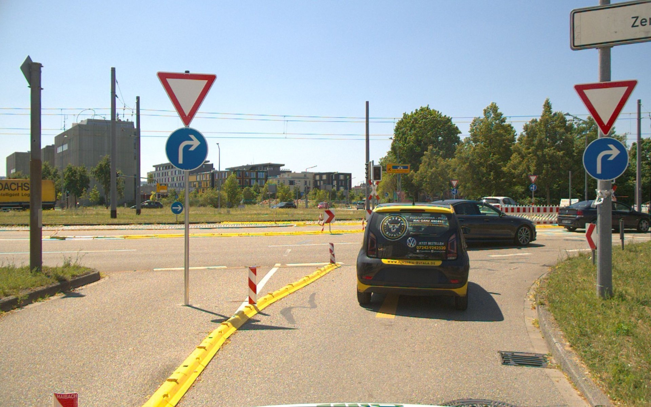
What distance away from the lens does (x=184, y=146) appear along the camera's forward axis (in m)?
8.08

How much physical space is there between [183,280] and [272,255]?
4.44m

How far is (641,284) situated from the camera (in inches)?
345

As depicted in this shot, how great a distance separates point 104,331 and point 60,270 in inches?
189

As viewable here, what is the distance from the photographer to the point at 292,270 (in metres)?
11.9

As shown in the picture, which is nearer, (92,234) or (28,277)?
(28,277)

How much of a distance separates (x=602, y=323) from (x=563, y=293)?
145 centimetres

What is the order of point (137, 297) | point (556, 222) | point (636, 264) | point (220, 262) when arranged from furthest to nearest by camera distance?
point (556, 222) > point (220, 262) > point (636, 264) > point (137, 297)

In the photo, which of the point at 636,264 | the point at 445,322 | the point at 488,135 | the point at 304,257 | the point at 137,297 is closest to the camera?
the point at 445,322

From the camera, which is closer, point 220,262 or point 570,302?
point 570,302

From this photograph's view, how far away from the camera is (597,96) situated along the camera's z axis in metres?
8.21

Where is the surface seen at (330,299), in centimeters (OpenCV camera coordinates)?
(-1, 147, 846)

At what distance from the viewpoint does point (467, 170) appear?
68.7 m

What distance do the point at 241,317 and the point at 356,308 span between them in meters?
1.72

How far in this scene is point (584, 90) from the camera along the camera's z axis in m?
8.27

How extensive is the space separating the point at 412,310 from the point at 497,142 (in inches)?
2507

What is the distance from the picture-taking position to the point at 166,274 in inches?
433

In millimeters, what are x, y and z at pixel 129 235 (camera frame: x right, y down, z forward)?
(-7275, 1223, 19785)

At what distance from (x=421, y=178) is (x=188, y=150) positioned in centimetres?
7084

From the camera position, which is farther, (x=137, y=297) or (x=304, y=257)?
(x=304, y=257)

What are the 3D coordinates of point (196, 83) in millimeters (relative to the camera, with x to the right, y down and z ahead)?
(-2017, -1672, 8231)

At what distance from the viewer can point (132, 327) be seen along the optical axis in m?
6.48

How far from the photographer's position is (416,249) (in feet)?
24.6
